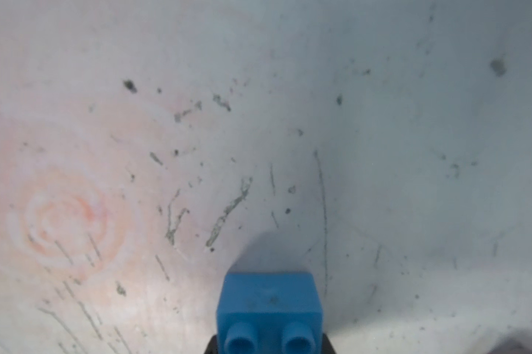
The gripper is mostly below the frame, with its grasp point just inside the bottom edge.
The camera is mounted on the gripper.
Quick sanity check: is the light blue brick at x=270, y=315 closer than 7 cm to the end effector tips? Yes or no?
Yes
